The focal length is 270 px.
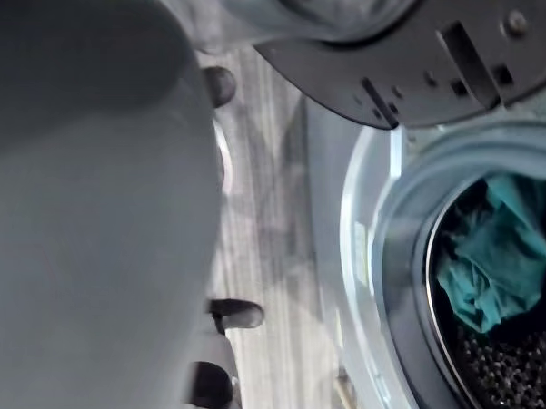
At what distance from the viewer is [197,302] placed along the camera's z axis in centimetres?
8.2

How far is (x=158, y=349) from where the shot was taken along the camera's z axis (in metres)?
0.07

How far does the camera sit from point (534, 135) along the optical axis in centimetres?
12.6

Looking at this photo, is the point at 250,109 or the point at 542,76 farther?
the point at 250,109

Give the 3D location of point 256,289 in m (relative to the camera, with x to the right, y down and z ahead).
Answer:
(-0.040, 0.212, 0.673)

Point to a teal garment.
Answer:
(492, 264)

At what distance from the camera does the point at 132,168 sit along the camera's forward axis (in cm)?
6.7

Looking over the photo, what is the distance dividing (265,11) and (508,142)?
13.9cm

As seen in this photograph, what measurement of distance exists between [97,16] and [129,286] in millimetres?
60

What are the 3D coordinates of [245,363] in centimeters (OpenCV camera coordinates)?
(-7.1, 41.3, 69.8)

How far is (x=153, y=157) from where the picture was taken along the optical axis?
2.79 inches

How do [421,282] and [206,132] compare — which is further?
[421,282]

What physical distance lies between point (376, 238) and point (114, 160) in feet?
1.06

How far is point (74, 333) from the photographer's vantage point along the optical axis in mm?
83

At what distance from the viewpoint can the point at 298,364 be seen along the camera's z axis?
70.2cm

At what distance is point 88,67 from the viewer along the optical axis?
0.06 metres

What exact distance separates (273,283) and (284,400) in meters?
0.33

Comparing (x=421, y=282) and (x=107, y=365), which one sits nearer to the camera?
(x=107, y=365)
